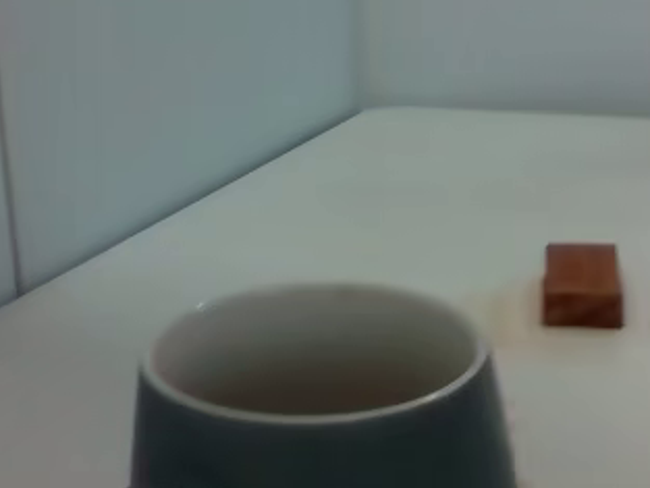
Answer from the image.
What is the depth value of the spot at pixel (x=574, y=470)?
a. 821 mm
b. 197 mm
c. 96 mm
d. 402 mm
d.
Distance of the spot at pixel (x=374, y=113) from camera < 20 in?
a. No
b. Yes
a.
